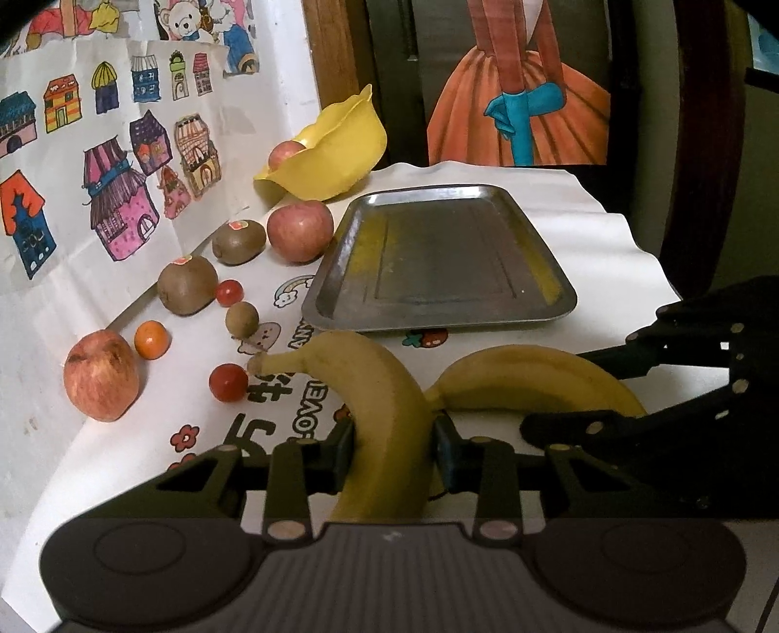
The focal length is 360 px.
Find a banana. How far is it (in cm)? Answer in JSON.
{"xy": [528, 379], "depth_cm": 16.5}
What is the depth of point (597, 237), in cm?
33.4
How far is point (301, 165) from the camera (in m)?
0.419
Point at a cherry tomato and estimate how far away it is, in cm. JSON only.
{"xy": [228, 381], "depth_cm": 20.6}
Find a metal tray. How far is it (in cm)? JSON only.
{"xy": [450, 255], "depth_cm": 32.8}
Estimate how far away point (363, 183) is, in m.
0.562
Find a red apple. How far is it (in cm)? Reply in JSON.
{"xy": [101, 370], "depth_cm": 18.3}
